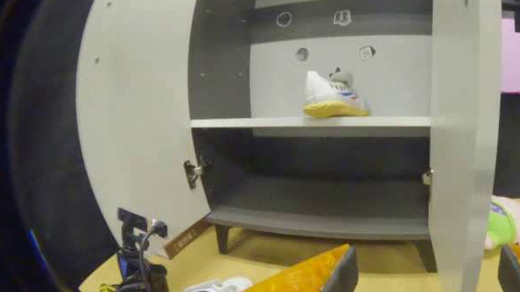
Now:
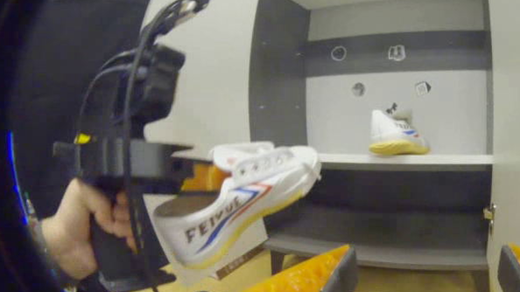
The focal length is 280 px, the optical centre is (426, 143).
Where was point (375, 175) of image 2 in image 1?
[317, 141]
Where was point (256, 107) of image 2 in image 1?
[195, 74]
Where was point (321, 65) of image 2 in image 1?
[266, 31]
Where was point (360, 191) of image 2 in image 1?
[302, 161]
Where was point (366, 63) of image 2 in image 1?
[311, 28]
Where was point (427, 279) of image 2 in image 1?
[372, 249]
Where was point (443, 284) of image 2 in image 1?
[388, 254]
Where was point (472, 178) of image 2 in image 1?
[414, 143]
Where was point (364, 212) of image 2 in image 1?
[307, 181]
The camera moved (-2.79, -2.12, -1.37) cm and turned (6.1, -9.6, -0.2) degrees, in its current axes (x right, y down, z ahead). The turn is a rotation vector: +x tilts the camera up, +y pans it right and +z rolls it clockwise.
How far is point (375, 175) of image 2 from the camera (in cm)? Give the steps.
Match in image 1: (317, 141)
Lens distortion: small
Without the rotation = (317, 141) rotated by (-6.1, 9.6, 0.2) degrees = (368, 170)
Shift in x = 368 - 375 = -7 px, too small to triangulate
Depth by eye ≈ 71.9 cm
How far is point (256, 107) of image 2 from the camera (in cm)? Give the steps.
Match in image 1: (195, 74)
Lens distortion: too large to triangulate
Depth by eye ≈ 50.3 cm
